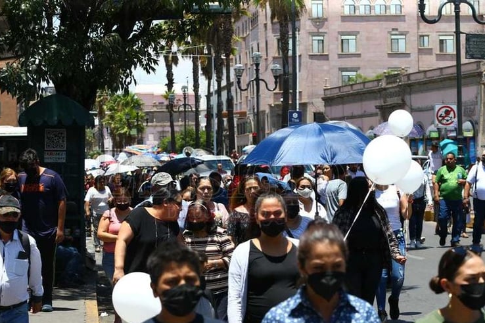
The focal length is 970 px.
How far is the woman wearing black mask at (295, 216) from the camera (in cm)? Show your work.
Opposite edges: (294, 193), (297, 239)
Actual span ≈ 37.6 cm
Span in pixels = √((297 - 294)² + (239 - 193)²) = 46 px
Depth = focal length × actual span / span in pixels = 970 × 37.6 / 46 = 792.9 cm
